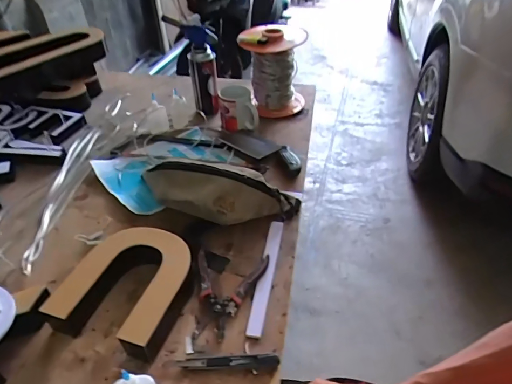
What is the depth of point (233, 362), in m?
0.51
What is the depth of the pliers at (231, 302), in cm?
59.3
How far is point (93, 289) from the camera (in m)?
0.55
